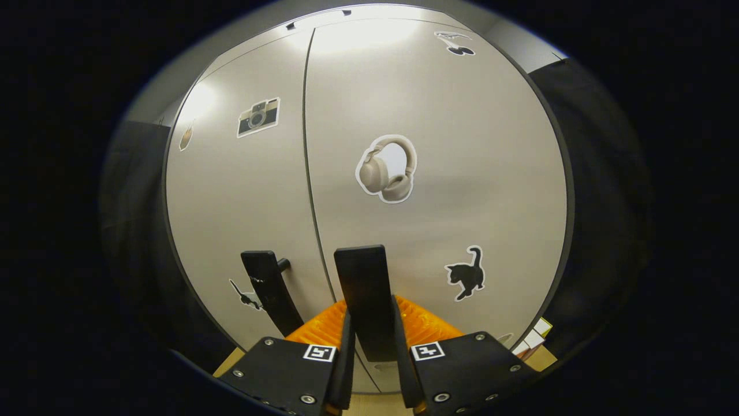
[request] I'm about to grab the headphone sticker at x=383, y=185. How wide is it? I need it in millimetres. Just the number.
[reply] 43
